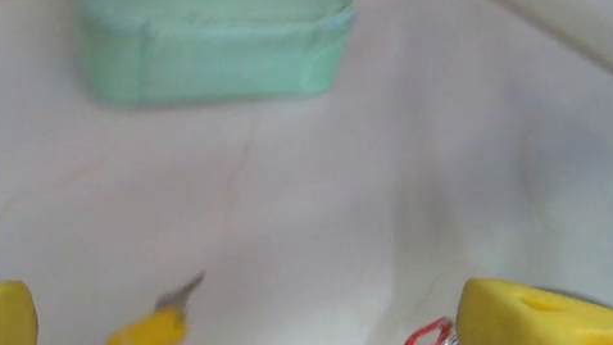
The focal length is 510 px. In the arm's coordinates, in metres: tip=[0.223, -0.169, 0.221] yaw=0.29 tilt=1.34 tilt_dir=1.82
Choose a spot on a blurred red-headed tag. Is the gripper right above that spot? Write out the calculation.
Blurred red-headed tag: at (425, 341)
Where the gripper would land: below the image
Offset right in the image ≈ 0.149 m
Offset up in the image ≈ 0.108 m
Image right, in the arm's axes = (cos(yaw), sin(yaw)) = (cos(0.29), sin(0.29)) = (0.958, 0.286)
Image up, in the arm's axes = (-sin(yaw), cos(yaw)) = (-0.286, 0.958)
Move = offset right * image right + offset up * image up = 0.149 * (0.958, 0.286) + 0.108 * (-0.286, 0.958) = (0.112, 0.146) m
New position = tip + move = (0.223, -0.169) + (0.112, 0.146) = (0.335, -0.023) m
Distance to move = sqrt(0.112^2 + 0.146^2) = 0.184 m
Lined up (within 0.02 m)? 0.184 >= 0.02, so no
